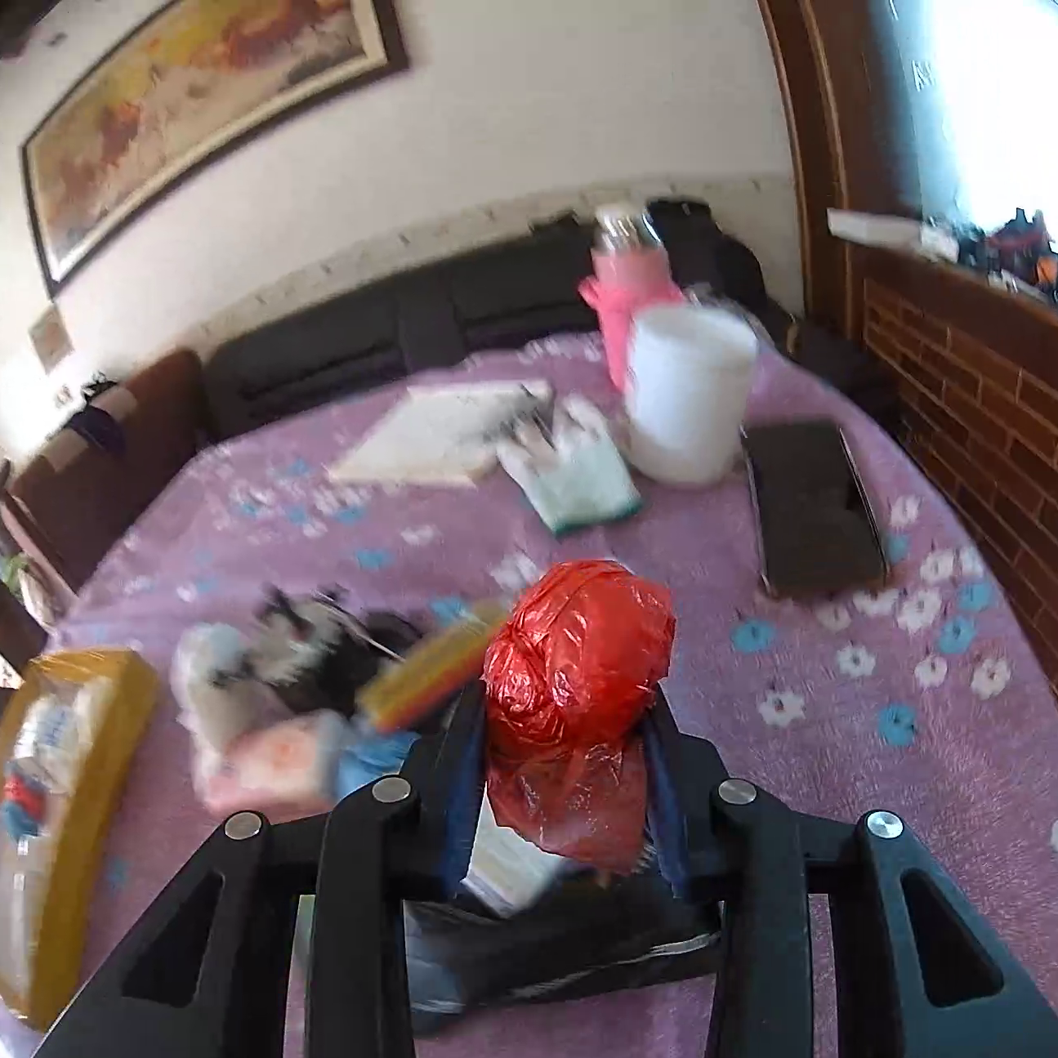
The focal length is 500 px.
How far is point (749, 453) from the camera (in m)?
0.33
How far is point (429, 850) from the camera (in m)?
0.07
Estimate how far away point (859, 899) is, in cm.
5.2
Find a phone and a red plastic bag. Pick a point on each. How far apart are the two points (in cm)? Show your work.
Phone: at (817, 533), depth ≈ 26.7 cm
Red plastic bag: at (576, 665), depth ≈ 10.0 cm
Gap in the image plane ≈ 15.4 cm
Depth gap = 26.7 − 10.0 = 16.7 cm
Distance = √(gap in the image plane² + depth gap²) = √(15.4² + 16.7²) = 22.7 cm
